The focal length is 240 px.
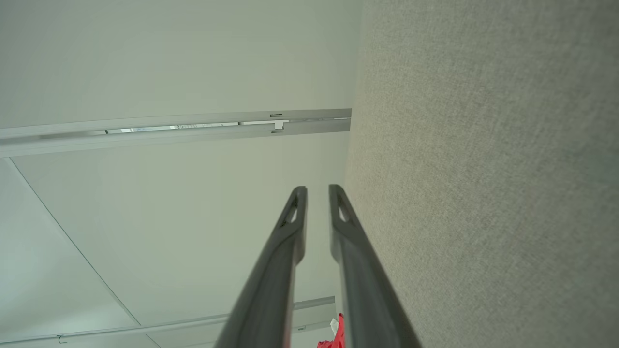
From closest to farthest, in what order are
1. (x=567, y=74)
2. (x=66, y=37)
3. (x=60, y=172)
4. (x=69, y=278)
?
(x=567, y=74) < (x=66, y=37) < (x=60, y=172) < (x=69, y=278)

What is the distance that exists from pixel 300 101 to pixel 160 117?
0.36m

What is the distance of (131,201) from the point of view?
2.264 feet

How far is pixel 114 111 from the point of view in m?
0.57

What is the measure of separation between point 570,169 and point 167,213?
33.53 inches

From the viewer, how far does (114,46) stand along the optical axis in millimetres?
503

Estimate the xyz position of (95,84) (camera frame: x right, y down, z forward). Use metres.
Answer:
(-0.495, -0.205, 0.532)

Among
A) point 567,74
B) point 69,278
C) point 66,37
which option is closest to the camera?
point 567,74

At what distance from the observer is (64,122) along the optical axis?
22.07 inches

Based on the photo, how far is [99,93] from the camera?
541 mm

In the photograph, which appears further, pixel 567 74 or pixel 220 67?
pixel 220 67

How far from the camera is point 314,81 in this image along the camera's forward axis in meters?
0.62

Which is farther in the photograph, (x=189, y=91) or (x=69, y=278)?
(x=69, y=278)

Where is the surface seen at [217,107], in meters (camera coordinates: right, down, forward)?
(-0.234, -0.169, 0.609)

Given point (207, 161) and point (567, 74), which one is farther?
point (207, 161)

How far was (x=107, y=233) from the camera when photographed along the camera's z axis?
0.72m

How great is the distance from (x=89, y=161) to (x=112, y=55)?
0.966 ft

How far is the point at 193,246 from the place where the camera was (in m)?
0.81

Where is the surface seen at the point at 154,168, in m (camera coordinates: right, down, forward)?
(-0.430, -0.011, 0.652)

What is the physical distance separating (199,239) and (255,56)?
23.94 inches

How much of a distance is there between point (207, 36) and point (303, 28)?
22.1 cm

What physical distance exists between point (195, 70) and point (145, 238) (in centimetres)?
56.1

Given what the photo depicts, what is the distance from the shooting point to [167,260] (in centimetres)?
82.1
